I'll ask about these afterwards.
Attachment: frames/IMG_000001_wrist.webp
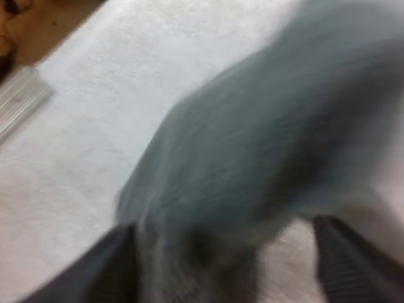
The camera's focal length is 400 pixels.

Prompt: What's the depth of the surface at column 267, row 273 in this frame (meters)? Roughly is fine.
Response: 0.38

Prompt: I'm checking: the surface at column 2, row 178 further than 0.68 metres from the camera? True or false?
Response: false

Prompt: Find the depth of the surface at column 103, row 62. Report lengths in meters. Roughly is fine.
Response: 0.58

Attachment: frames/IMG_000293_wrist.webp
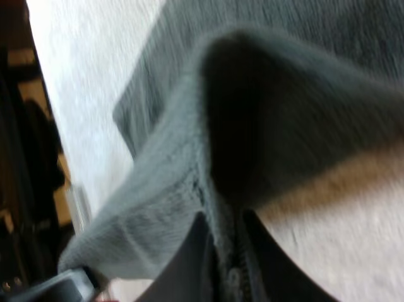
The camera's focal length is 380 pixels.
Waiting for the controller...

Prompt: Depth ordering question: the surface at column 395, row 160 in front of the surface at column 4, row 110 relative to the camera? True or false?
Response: true

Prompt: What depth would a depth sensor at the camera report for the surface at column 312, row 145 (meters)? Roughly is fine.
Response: 0.19

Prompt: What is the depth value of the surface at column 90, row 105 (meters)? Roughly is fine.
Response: 0.44

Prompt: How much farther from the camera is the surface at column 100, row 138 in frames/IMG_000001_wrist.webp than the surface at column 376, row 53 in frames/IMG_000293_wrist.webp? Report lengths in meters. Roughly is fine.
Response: 0.36

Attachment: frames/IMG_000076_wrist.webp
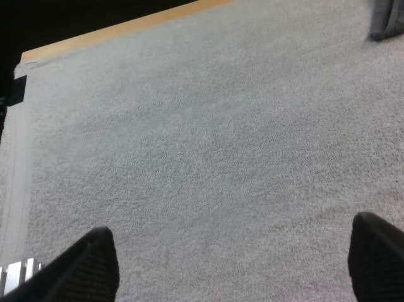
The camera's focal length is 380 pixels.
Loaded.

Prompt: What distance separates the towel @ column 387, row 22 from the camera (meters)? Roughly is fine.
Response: 0.51

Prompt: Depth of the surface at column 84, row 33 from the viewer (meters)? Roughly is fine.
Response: 0.68

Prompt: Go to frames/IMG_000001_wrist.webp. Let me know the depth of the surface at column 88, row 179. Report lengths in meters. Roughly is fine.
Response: 0.49

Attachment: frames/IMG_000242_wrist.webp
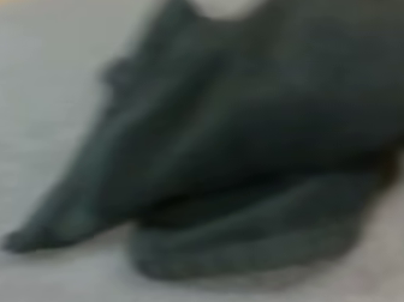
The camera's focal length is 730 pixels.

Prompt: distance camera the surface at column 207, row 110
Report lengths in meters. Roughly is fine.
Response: 0.38

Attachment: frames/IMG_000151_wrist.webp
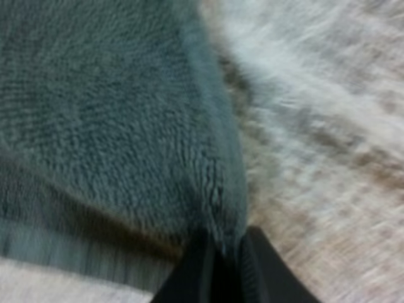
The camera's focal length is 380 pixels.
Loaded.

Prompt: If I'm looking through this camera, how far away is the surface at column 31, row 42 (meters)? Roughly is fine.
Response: 0.13

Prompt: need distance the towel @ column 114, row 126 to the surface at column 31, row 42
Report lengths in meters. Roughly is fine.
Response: 0.04

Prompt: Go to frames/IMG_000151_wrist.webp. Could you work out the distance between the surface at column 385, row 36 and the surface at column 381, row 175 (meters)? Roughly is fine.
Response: 0.05

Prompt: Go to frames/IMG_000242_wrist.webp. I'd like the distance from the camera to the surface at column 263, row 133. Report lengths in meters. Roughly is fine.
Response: 0.36

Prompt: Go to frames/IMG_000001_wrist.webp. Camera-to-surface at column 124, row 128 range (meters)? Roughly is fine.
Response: 0.51

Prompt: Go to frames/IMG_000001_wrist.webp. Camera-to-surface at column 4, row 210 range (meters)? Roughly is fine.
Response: 0.51

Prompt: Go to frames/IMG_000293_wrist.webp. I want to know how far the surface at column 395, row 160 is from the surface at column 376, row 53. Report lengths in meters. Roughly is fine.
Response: 0.05

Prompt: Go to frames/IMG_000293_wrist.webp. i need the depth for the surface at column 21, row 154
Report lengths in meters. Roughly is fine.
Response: 1.22

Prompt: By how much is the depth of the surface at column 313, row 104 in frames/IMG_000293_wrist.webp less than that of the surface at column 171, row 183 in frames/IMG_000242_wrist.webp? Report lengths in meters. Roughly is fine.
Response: 0.20

